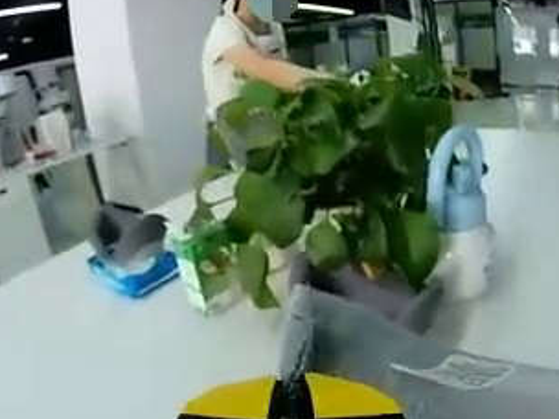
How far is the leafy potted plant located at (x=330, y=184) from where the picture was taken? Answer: Somewhere near 40.0 centimetres.
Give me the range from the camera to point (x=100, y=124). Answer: 325.2 centimetres from the camera.
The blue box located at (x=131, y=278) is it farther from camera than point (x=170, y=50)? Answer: no
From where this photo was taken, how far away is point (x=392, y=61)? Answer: 41.6 centimetres or so.
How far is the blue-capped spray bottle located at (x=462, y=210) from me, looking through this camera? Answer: I'd say 40.0 centimetres.
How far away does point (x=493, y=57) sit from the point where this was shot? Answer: Approximately 520.7 centimetres.
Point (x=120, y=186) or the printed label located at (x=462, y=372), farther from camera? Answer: The more distant is point (x=120, y=186).
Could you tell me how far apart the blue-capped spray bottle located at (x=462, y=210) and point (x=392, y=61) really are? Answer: Just about 18.9 centimetres.
